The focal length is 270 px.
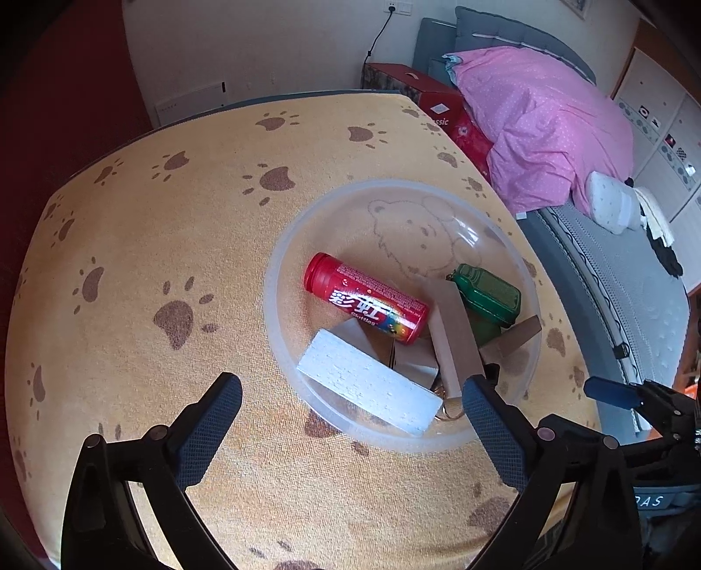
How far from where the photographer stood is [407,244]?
0.815 ft

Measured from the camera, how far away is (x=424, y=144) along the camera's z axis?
0.338 meters

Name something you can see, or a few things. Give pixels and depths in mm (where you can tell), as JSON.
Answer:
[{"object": "yellow paw-print cloth", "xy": [175, 246], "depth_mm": 225}, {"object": "white block", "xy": [368, 386], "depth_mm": 151}, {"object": "pink quilt", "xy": [539, 131], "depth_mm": 736}, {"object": "clear plastic bowl", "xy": [280, 272]}]

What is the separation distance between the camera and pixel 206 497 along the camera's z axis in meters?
0.132

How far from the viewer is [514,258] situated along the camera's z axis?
0.715 ft

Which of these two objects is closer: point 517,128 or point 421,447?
point 421,447

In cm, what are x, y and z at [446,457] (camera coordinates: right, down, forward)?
(7.2, 12.9, 16.4)

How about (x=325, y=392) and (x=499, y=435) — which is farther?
(x=325, y=392)

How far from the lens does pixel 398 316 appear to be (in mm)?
174

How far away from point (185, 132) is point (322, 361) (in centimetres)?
41.3

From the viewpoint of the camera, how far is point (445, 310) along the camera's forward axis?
7.26 inches

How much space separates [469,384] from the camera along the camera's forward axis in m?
0.099

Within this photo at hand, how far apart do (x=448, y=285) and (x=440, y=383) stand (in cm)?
7.6

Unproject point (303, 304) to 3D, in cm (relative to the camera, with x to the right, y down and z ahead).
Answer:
(-3.7, 1.6, 21.0)

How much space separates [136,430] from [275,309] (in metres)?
0.165

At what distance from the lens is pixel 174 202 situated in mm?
251

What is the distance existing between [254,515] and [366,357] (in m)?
0.147

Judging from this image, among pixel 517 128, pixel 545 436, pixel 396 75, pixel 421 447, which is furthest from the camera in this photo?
pixel 396 75
